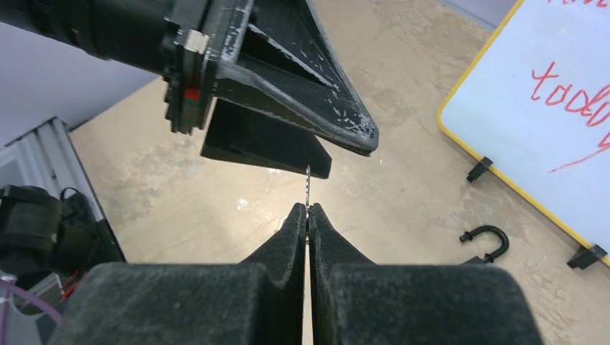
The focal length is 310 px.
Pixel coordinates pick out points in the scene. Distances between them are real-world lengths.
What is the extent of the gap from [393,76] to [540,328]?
15.94 inches

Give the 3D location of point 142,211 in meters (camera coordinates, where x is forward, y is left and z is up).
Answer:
(0.478, 0.259, -0.052)

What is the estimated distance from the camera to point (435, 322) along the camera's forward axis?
3.1 cm

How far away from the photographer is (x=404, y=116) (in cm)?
49.1

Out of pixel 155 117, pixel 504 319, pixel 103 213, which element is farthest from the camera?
pixel 155 117

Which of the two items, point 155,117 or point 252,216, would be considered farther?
point 155,117

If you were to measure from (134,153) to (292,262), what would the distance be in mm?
542

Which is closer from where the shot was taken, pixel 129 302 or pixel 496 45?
pixel 129 302

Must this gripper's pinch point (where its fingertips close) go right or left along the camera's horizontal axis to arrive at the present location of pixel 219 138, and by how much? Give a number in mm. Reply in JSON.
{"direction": "left", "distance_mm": 50}

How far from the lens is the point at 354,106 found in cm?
15.0

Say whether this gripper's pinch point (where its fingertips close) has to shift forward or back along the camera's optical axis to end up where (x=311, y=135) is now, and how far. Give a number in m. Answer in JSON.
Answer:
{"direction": "forward", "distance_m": 0.047}

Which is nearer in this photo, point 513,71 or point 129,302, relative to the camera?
point 129,302

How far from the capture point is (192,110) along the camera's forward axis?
0.141 m

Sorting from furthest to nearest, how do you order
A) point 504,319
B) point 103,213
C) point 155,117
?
point 155,117 → point 103,213 → point 504,319

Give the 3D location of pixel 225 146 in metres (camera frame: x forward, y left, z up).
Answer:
(0.176, 0.048, 0.018)

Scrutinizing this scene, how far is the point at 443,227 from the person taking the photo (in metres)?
0.409

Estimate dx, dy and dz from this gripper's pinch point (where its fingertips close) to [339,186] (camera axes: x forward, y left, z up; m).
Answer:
(0.304, -0.044, 0.002)

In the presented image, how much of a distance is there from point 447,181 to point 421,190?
0.039 m

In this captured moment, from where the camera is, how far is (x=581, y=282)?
1.182 feet

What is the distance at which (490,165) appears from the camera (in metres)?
0.409

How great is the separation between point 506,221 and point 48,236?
1.830 feet

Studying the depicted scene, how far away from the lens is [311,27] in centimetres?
14.6

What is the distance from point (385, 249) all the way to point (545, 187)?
0.673ft

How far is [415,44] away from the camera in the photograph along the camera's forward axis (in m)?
0.555

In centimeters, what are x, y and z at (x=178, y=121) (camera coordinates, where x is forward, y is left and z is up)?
(15.4, 6.6, 2.8)

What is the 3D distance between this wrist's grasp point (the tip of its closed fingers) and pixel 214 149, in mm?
67

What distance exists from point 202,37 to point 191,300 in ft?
0.355
